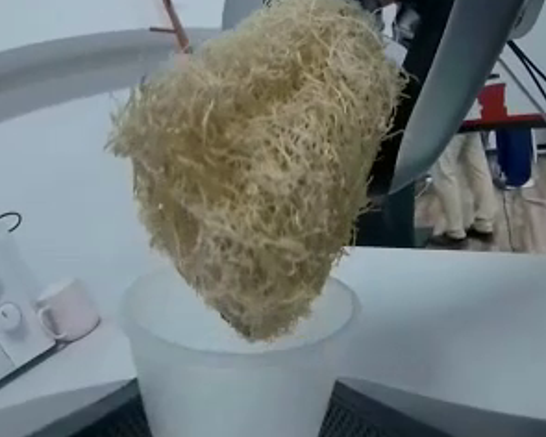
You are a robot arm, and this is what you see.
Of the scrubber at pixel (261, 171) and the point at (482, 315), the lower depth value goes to the scrubber at pixel (261, 171).
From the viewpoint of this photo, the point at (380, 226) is 631 mm away.
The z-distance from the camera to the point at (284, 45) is 58 mm.
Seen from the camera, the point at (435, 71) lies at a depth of 76 mm.
